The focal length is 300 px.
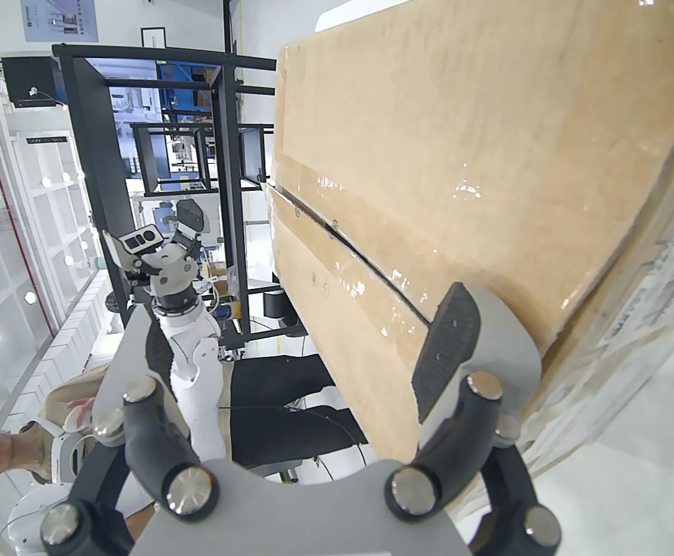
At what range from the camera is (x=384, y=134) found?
13.8cm

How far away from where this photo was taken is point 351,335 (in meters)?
0.202

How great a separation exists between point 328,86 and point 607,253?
17.1 centimetres

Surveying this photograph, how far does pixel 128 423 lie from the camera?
6.7 cm

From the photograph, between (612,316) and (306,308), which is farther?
(306,308)

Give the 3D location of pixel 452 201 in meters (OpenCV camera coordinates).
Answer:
(0.040, -0.026, 0.108)

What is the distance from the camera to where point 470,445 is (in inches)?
2.56

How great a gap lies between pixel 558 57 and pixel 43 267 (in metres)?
5.852

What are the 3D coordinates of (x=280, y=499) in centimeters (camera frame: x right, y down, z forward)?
(-1.1, 4.1, 5.5)

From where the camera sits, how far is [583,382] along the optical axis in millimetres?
104

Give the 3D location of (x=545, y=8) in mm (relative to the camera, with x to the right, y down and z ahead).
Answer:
(52, -66, 70)

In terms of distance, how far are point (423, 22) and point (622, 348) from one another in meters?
0.132

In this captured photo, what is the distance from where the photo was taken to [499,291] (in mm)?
96

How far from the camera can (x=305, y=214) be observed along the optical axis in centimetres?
23.9

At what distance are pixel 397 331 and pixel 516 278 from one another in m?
0.072

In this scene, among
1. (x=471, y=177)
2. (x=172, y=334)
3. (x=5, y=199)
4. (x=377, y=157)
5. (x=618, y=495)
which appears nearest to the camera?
(x=471, y=177)

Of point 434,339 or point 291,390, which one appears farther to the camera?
point 291,390

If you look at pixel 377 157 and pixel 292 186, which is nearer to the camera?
pixel 377 157

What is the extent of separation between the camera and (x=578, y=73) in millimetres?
67

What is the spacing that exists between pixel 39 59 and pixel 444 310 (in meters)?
4.239

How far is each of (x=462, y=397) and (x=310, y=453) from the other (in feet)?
3.718

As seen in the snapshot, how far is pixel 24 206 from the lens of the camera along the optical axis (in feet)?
11.779

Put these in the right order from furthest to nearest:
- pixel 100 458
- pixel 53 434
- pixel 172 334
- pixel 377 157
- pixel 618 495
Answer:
pixel 53 434
pixel 172 334
pixel 618 495
pixel 377 157
pixel 100 458
